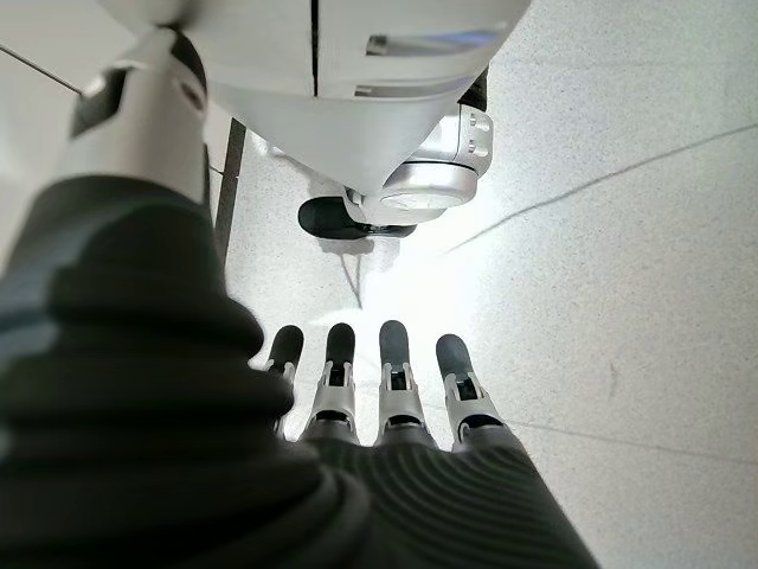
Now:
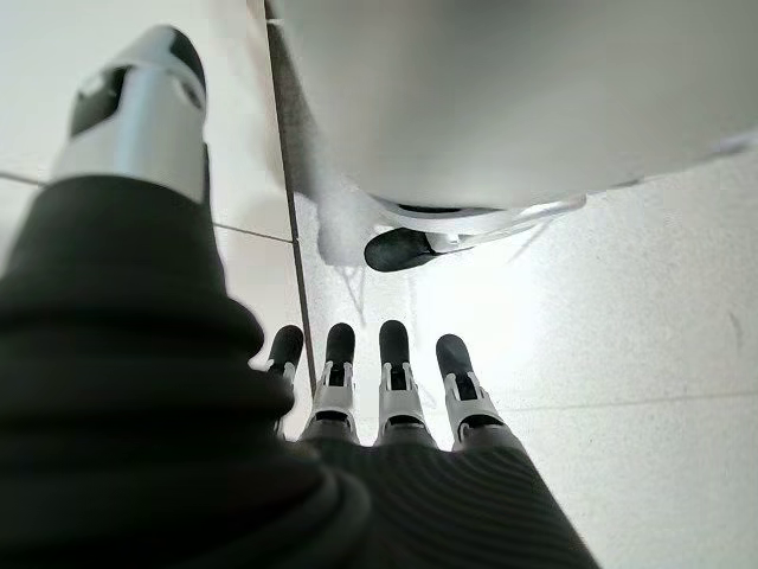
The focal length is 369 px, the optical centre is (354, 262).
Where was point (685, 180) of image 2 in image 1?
[611, 230]
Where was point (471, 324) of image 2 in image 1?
[380, 308]
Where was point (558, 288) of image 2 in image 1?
[467, 297]
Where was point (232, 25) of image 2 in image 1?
out of view
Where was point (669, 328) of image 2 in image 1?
[554, 362]
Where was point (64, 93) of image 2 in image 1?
out of view
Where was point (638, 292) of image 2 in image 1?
[537, 320]
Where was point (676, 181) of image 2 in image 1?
[603, 229]
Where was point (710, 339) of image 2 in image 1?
[586, 381]
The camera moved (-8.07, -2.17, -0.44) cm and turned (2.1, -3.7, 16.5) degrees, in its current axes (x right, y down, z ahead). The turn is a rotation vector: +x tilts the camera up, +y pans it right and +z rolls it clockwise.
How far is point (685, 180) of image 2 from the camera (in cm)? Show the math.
Same point in image 1: (611, 230)
Lens distortion: too large to triangulate
Estimated depth ≈ 54.1 cm
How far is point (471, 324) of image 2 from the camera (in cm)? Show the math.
Same point in image 1: (380, 308)
Lens distortion: small
With the camera's turn undone = (380, 308) rotated by (-2.1, 3.7, -16.5) degrees = (418, 309)
Shift in x = 418 - 471 = -53 px
Pixels from centre = 418 - 354 = 64 px
Depth = (focal length · move right - pixels from centre · move ahead) / shift = (369 · (-8.07) - 64 · (-0.44)) / (-53) = (-2977.83 - (-28.16)) / (-53) = -2949.67 / (-53) = 55.7 cm
